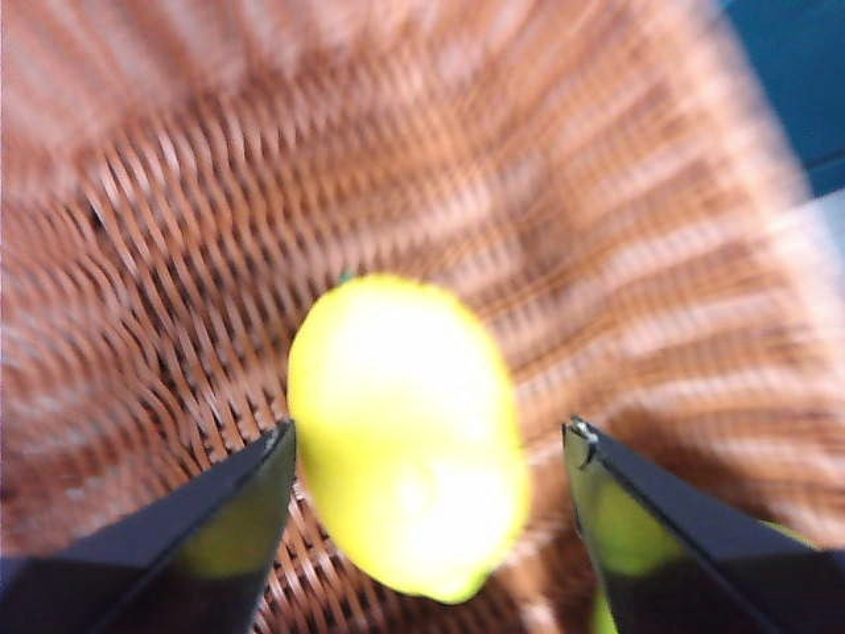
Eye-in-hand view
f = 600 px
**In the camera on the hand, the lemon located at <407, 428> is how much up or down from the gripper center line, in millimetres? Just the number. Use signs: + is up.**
2

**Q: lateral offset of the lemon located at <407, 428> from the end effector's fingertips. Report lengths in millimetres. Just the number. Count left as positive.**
5

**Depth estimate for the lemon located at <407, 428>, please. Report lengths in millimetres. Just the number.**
132

